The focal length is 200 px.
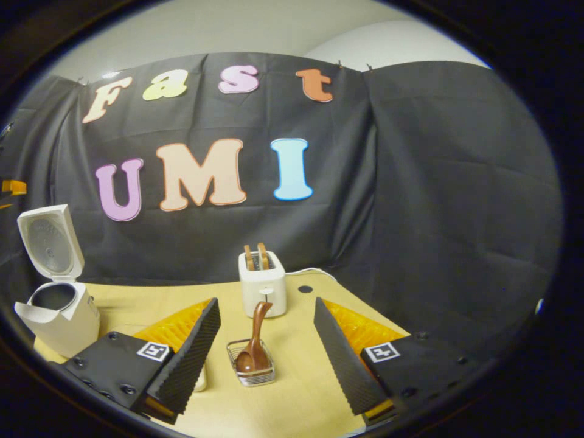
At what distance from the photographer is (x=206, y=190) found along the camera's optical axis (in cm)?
73.9

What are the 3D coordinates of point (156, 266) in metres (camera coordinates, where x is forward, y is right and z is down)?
(0.698, -0.599, 0.239)

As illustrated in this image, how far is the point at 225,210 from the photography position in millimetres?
777

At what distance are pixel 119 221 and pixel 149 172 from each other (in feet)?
0.95

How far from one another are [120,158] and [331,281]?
1117 mm

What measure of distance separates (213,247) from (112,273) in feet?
1.88

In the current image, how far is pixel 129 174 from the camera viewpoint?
0.61 m

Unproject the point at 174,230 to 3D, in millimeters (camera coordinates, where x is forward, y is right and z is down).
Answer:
(712, -490, 52)

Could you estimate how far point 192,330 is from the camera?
84 millimetres

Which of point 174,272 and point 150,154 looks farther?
point 174,272

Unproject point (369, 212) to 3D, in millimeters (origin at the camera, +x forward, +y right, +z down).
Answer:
(958, 403, -39)

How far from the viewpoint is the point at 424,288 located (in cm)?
69.1

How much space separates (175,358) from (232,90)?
1062 mm

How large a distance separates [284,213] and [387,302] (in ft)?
2.48

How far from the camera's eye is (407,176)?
77.3cm

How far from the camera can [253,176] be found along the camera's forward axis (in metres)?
0.80

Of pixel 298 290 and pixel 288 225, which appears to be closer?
pixel 298 290

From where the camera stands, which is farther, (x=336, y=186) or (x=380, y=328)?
(x=336, y=186)

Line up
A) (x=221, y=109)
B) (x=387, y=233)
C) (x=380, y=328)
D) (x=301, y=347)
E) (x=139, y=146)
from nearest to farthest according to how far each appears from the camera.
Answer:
(x=380, y=328)
(x=301, y=347)
(x=139, y=146)
(x=221, y=109)
(x=387, y=233)

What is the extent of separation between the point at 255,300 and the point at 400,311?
77.5 centimetres

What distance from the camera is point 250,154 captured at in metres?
0.79

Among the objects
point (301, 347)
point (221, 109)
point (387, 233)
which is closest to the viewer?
point (301, 347)

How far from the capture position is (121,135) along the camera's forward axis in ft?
1.84
